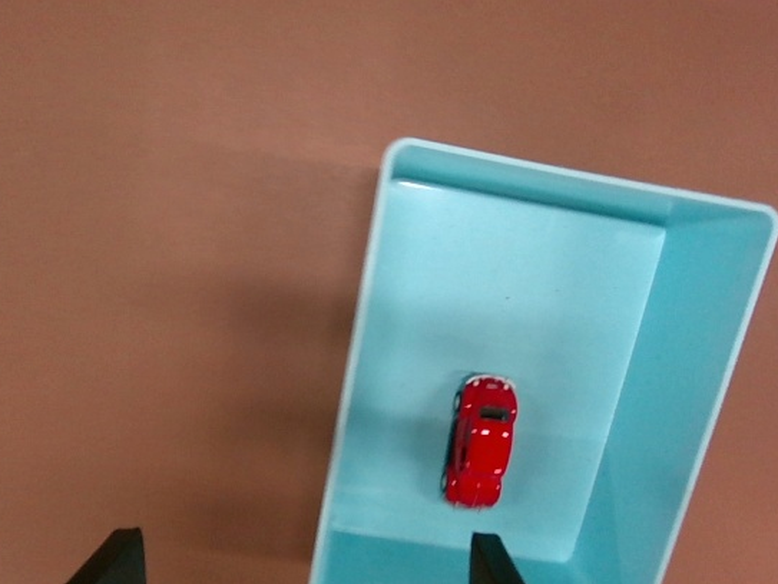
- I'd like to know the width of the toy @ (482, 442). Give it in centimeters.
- 4.8 centimeters
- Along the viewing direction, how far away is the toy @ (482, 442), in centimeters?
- 42.4 centimeters
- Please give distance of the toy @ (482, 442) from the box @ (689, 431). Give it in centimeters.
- 14.0 centimeters
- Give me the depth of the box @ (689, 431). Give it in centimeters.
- 37.2 centimeters
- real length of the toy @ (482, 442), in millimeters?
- 108 millimeters
